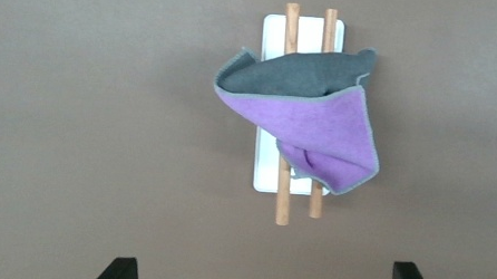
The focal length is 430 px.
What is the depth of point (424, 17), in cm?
58.5
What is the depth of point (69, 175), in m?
0.60
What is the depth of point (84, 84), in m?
0.59
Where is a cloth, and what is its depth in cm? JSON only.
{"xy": [305, 98], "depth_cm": 43.1}
